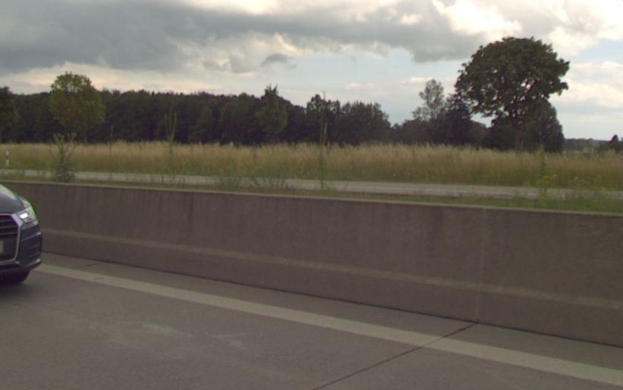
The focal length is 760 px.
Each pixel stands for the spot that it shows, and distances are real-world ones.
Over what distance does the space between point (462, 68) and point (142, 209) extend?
34.1 metres

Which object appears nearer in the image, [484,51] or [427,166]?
[427,166]

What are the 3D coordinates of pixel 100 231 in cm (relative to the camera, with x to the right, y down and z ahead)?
(-264, 45, 947)

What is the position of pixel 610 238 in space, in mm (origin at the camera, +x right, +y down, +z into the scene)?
(2173, 301, 5643)

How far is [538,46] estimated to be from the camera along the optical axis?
1488 inches

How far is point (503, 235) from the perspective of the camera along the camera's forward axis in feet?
20.1

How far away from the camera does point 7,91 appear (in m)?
72.9

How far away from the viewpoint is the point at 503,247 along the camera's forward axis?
6138mm

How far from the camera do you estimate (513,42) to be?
38464mm

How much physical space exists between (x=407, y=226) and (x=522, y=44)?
33.9 m

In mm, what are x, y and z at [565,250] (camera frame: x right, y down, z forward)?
(1911, 402, 5843)

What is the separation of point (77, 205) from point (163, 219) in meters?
1.74

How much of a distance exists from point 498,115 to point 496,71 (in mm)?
2214

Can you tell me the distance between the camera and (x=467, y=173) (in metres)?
31.5

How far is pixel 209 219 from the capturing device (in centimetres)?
830

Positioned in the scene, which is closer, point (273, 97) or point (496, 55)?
point (496, 55)

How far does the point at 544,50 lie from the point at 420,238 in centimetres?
3364

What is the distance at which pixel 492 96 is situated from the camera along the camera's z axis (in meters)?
38.3

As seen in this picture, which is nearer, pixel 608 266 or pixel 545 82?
pixel 608 266

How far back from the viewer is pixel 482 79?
37.9 meters

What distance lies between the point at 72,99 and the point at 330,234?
6100 centimetres

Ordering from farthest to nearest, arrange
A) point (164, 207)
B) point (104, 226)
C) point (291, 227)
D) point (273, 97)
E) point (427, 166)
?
1. point (273, 97)
2. point (427, 166)
3. point (104, 226)
4. point (164, 207)
5. point (291, 227)

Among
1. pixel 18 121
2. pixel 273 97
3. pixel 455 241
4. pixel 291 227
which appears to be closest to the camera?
pixel 455 241
